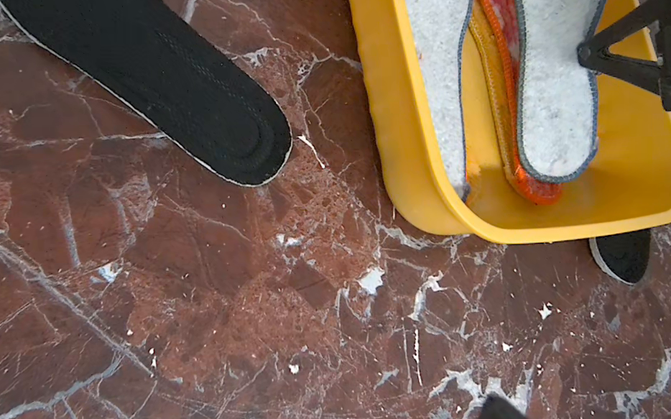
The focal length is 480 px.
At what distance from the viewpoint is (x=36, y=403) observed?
0.227 m

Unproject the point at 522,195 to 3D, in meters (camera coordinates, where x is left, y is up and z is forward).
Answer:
(-0.140, 0.013, 0.417)

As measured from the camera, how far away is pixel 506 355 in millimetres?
395

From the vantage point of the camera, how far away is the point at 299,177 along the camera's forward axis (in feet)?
1.077

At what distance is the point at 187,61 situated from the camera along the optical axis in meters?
0.288

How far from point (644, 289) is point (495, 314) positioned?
17.4 centimetres

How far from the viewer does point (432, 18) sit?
0.373 meters

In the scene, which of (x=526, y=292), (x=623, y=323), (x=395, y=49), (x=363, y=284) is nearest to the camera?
(x=395, y=49)

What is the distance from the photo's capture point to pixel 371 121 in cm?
36.8

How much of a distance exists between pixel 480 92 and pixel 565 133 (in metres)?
0.066

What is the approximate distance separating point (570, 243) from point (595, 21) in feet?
0.546

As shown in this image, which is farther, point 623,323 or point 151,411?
point 623,323

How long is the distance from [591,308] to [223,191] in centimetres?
32.2

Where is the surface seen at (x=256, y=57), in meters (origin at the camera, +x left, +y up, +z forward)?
(0.056, 0.100, 0.327)

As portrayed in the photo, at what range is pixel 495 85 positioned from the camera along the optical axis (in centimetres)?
42.2

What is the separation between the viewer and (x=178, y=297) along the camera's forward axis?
10.73 inches

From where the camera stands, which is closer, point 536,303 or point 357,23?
point 357,23
